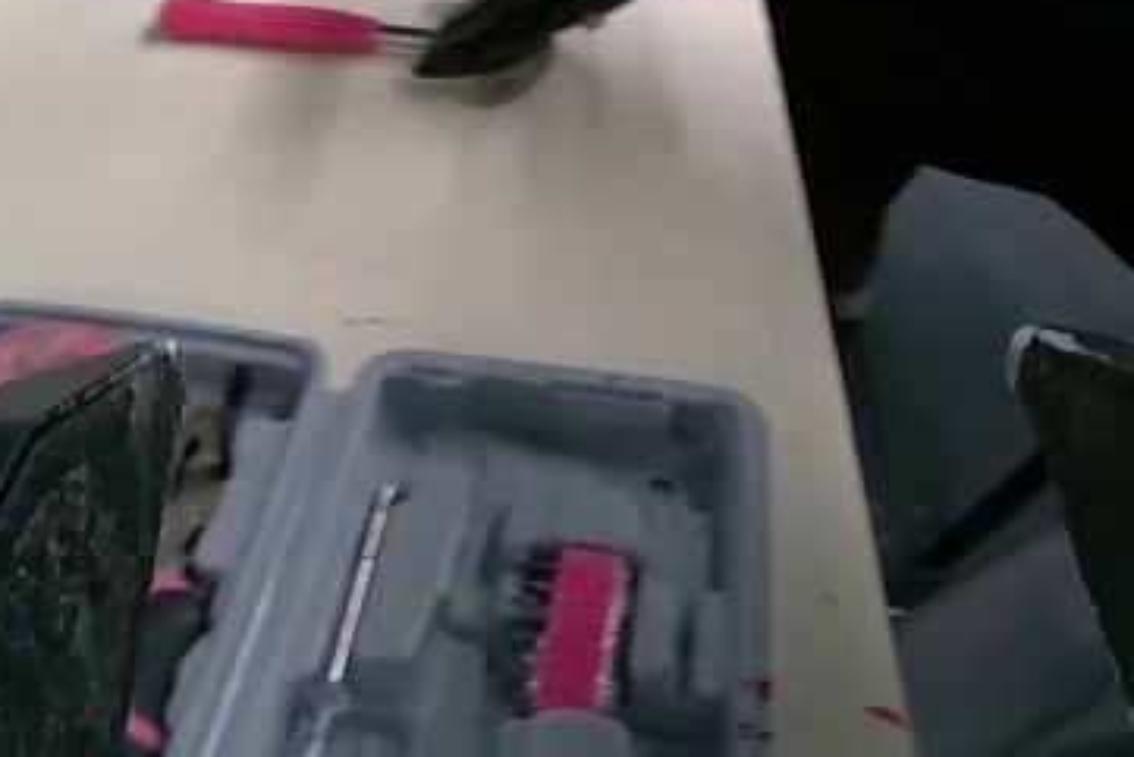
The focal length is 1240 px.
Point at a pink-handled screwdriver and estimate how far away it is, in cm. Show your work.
Pixel: (212, 20)
Endpoints: (162, 15), (421, 42)
Apparent size = √((421 − 162)² + (42 − 15)²) = 260 px
Actual size ≈ 11.5 cm
Depth = focal length × actual size ÷ apparent size = 1240 × 11.5 ÷ 260 = 54.8 cm
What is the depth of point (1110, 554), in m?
0.089
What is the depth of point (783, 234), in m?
0.428
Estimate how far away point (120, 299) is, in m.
0.405
